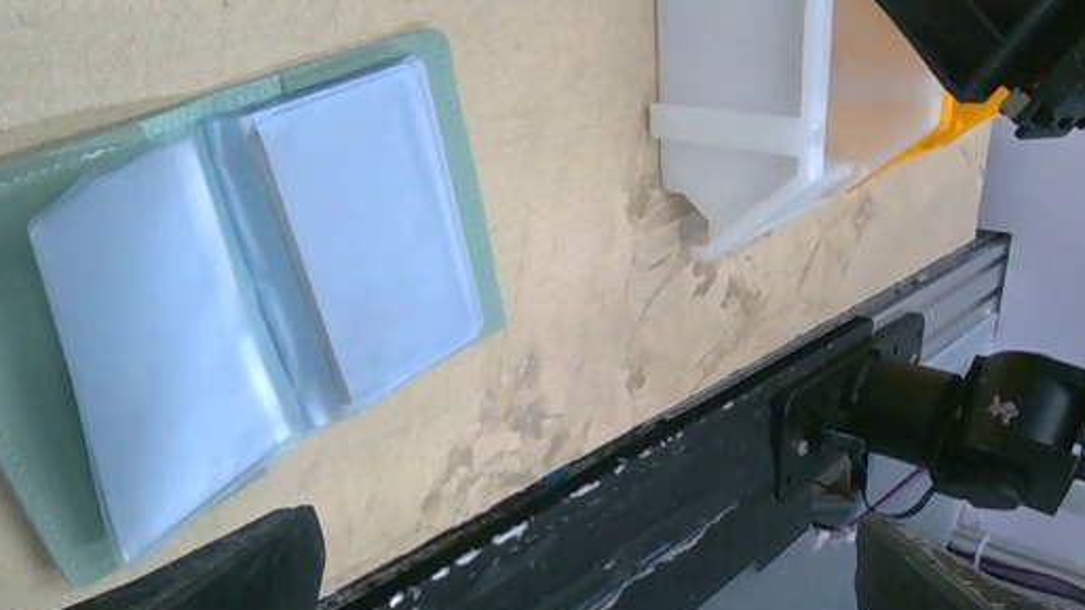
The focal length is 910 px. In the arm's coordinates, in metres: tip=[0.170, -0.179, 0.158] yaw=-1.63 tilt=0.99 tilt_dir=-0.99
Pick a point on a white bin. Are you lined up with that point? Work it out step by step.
White bin: pixel (801, 91)
Where the gripper would land if it went straight down: (166, 359)
Gap right in the picture ~ 0.204 m
Gap up in the picture ~ 0.067 m
Picture right, in the arm's axes = (cos(yaw), sin(yaw)) = (cos(-1.63), sin(-1.63)) = (-0.059, -0.998)
Picture up, in the arm's axes = (-sin(yaw), cos(yaw)) = (0.998, -0.059)
Move = gap right * picture right + gap up * picture up = 0.204 * (-0.059, -0.998) + 0.067 * (0.998, -0.059) = (0.055, -0.208) m
New position = tip + move = (0.170, -0.179) + (0.055, -0.208) = (0.225, -0.387) m
Distance to move = sqrt(0.055**2 + (-0.208)**2) = 0.215 m
Lined up (within 0.02 m)? 0.215 >= 0.02, so no
